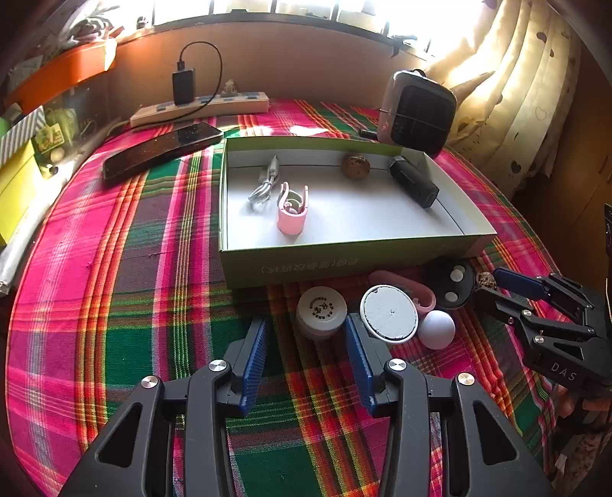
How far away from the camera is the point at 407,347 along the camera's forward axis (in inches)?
5.24

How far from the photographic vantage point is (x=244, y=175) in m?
0.213

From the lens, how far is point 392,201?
0.224 metres

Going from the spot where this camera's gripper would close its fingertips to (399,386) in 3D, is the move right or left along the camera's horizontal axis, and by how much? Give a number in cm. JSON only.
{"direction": "right", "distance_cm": 3.2}

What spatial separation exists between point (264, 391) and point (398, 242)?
115 mm

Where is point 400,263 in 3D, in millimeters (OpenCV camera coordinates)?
(68, 3, 161)

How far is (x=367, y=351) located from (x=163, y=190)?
21.7 cm

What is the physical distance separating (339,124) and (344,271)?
0.330 m

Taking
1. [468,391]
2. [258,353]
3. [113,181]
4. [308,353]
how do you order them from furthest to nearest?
1. [113,181]
2. [308,353]
3. [258,353]
4. [468,391]

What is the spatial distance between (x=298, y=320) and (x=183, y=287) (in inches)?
3.00

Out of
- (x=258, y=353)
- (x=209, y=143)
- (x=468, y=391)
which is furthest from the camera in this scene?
(x=209, y=143)

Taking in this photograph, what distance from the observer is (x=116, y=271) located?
5.19 inches

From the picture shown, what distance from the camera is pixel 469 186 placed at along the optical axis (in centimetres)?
31.4

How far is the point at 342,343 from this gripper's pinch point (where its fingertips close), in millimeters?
25

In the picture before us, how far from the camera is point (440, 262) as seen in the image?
165 mm

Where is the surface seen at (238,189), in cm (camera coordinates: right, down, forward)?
(-6.0, -6.3, 19.8)

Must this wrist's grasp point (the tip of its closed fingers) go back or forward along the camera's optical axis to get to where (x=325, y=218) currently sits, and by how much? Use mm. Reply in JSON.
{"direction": "forward", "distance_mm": 60}

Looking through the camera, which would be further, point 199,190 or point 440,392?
point 199,190

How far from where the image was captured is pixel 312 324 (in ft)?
0.379

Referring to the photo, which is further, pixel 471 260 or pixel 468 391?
pixel 471 260

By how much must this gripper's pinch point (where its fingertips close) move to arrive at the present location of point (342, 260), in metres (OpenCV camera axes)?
(0.022, -0.035, 0.008)

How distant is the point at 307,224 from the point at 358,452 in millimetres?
161

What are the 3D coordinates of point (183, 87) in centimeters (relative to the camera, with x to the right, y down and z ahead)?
(-20.8, -29.4, 28.0)

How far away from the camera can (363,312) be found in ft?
0.363

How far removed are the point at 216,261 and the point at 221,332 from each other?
51mm

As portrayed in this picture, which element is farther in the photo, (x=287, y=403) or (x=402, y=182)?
(x=402, y=182)

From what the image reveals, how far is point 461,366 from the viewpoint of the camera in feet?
0.416
